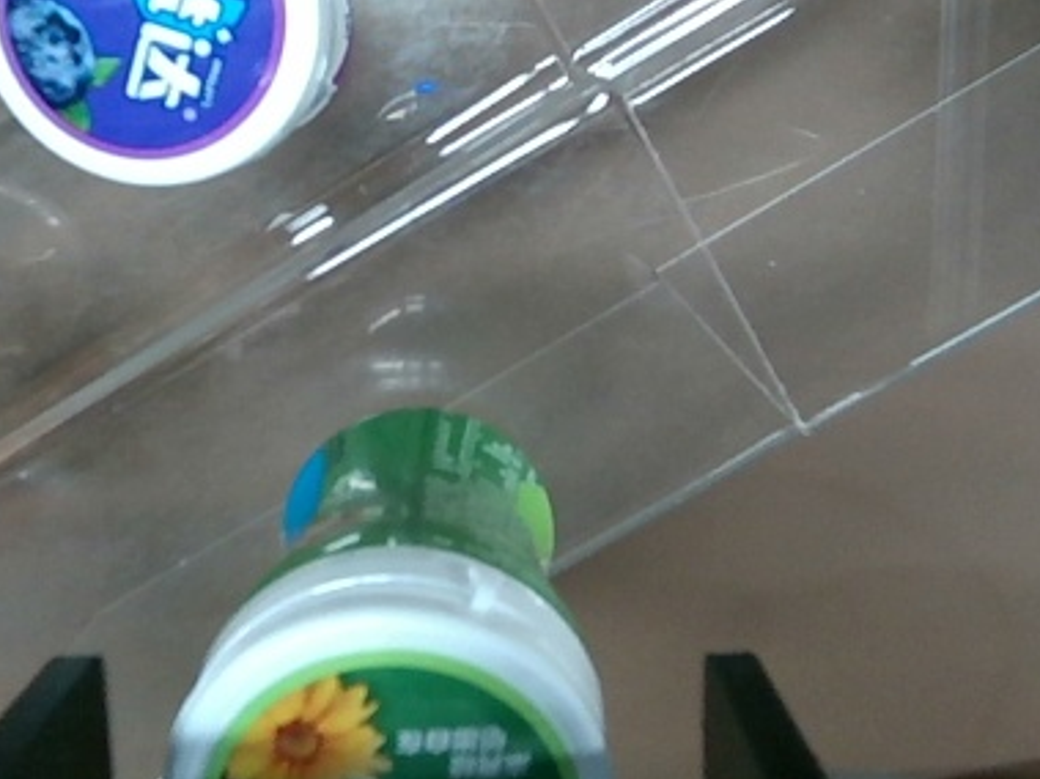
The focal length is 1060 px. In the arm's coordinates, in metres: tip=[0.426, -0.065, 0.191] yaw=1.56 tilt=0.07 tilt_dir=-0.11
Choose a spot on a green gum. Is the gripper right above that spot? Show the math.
Green gum: pixel (391, 758)
Going straight down, the gripper lands at: (415, 669)
Error right in the picture: about 0.000 m
Error up in the picture: about 0.006 m (measured parallel to the ground, though from here the point appears below the landing spot)
Picture right, in the arm's axes = (cos(yaw), sin(yaw)) = (cos(1.56), sin(1.56)) = (0.011, 1.000)
Picture up, in the arm's axes = (-sin(yaw), cos(yaw)) = (-1.000, 0.011)
Move = error right * picture right + error up * picture up = 0.000 * (0.011, 1.000) + 0.006 * (-1.000, 0.011) = (-0.006, 0.000) m
Target = tip + move = (0.426, -0.065) + (-0.006, 0.000) = (0.420, -0.065) m
Distance to move = sqrt((-0.006)^2 + 0.000^2) = 0.006 m
Lined up (within 0.02 m)? 0.006 < 0.02, so yes
